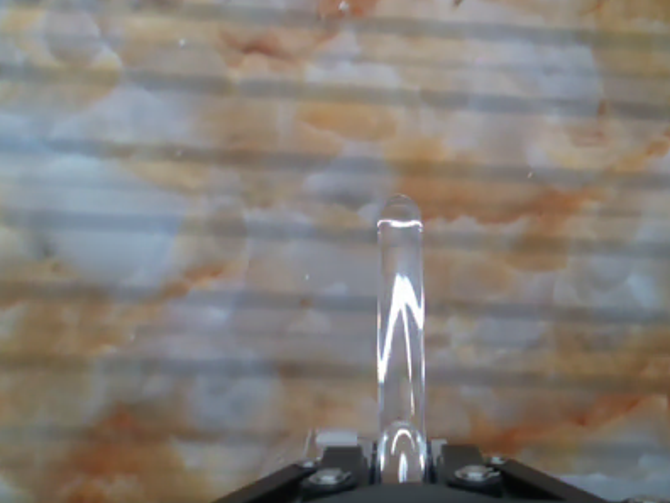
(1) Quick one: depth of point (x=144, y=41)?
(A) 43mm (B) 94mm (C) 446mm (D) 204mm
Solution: C
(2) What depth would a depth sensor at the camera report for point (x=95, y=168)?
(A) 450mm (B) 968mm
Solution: A
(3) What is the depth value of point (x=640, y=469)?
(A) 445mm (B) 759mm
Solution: A
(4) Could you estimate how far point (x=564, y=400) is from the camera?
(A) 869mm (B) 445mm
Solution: B
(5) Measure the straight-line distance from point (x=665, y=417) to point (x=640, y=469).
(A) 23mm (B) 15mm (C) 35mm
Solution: C
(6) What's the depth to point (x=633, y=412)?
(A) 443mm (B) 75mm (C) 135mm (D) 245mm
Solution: A
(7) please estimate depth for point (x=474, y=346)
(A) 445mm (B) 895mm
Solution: A
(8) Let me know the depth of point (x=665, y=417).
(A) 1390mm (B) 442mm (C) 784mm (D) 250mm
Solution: B
